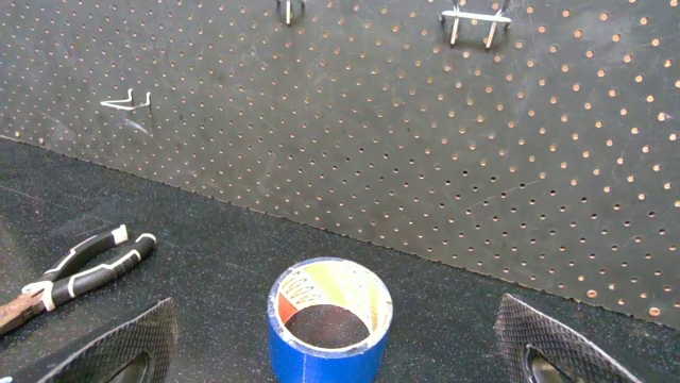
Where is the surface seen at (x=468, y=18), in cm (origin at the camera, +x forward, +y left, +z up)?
(28.8, -10.8, 14.7)

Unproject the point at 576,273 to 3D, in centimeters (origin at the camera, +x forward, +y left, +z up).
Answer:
(33.4, -23.1, -7.6)

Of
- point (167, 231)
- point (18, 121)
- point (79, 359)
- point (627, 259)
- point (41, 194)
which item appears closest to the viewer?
point (79, 359)

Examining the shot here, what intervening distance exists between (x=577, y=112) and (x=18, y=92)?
689 millimetres

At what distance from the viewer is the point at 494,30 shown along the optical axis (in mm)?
284

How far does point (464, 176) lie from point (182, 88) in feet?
1.079

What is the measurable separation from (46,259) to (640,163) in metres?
0.534

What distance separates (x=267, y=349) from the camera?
0.878 ft

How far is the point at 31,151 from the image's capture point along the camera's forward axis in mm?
509

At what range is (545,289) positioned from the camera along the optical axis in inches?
13.78

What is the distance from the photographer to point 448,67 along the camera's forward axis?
1.007ft

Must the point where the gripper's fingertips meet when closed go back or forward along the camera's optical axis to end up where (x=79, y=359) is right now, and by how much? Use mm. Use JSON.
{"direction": "back", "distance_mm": 35}

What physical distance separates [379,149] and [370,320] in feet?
0.541

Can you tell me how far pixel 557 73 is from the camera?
28.2cm

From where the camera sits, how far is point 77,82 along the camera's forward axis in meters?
0.450

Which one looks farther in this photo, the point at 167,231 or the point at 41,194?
the point at 41,194

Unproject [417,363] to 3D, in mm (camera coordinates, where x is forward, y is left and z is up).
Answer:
(270, -62, -131)

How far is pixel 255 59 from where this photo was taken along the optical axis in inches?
14.26

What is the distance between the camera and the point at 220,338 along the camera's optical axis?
27.1 centimetres

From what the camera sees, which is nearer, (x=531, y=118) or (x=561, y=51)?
(x=561, y=51)

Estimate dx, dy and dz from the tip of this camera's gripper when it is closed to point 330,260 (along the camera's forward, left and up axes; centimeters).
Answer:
(18.3, 0.6, -2.2)

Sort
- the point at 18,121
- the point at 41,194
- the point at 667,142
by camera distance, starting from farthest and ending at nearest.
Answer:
the point at 18,121
the point at 41,194
the point at 667,142

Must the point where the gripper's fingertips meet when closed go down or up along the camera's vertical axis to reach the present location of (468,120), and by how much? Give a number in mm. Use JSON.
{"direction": "up", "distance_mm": 98}

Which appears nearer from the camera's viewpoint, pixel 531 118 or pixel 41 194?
pixel 531 118

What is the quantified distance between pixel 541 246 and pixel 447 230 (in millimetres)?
88

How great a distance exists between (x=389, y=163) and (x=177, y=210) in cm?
25.7

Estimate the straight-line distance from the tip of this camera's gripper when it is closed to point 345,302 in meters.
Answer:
0.213
